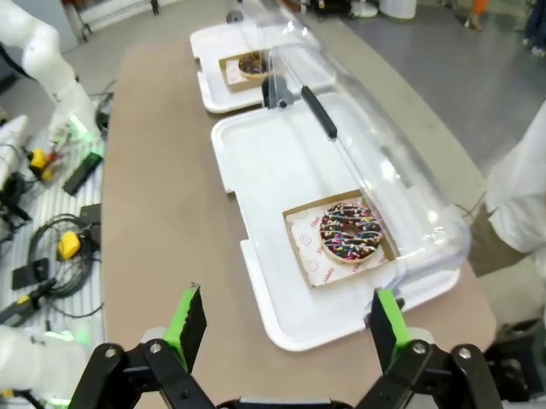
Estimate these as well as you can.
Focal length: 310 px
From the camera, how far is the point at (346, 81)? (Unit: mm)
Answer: 433 mm
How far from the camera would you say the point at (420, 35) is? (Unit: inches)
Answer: 99 in
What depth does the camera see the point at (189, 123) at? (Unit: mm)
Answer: 652 mm
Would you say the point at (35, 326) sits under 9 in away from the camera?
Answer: No
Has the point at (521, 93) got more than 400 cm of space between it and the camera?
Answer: No
